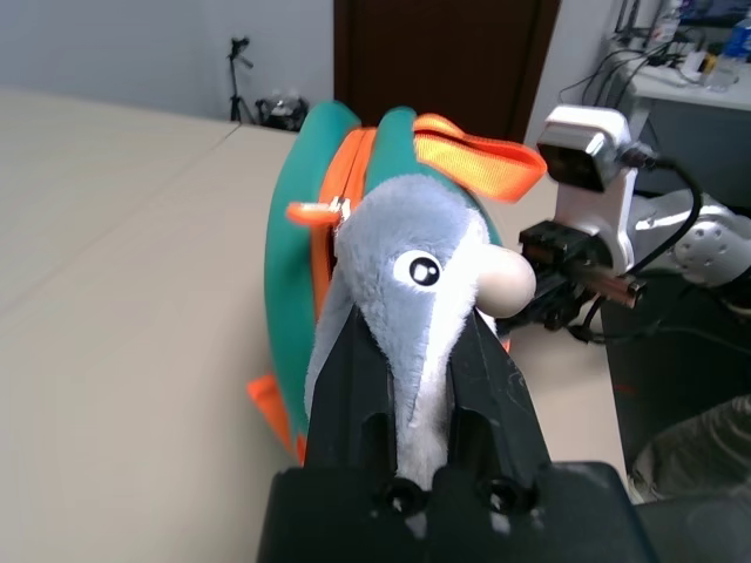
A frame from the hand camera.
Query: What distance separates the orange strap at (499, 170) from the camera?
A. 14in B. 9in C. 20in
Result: B. 9in
